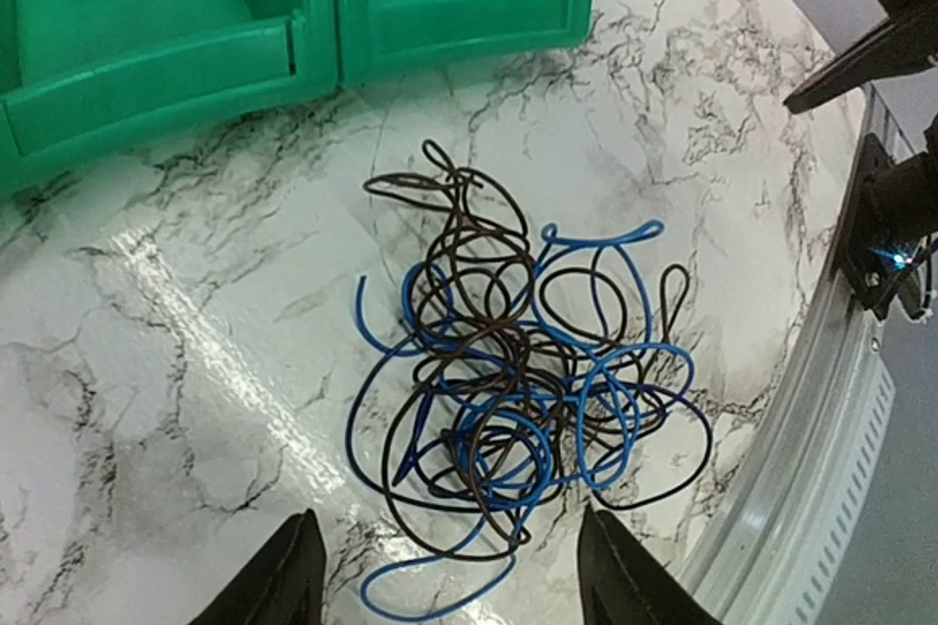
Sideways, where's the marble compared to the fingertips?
left by 0.096 metres
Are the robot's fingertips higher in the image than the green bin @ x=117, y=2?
no
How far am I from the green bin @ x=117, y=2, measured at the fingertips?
0.227 metres
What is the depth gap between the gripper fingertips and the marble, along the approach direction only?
0.063 metres
